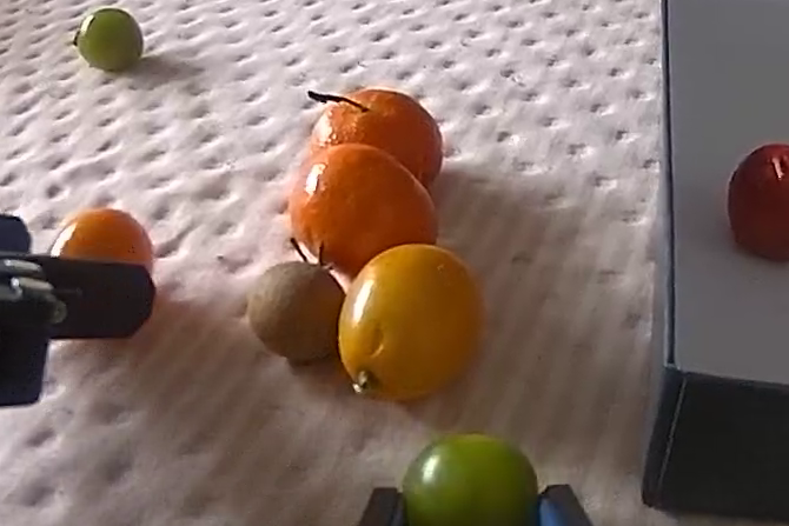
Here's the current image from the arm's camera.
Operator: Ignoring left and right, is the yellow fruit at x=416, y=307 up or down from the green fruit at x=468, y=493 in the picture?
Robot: up
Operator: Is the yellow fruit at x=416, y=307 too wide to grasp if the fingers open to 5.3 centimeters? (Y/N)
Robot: N
